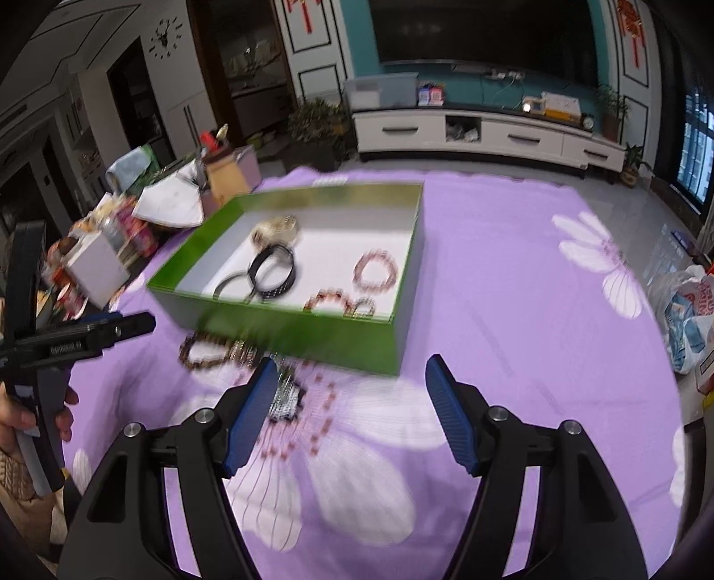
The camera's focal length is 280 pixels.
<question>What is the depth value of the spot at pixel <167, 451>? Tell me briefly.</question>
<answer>Estimated at 5.8 centimetres.</answer>
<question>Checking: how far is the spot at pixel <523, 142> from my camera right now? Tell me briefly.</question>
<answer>135.1 centimetres.</answer>
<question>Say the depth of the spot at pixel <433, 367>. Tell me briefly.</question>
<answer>It's 10.5 centimetres away.</answer>
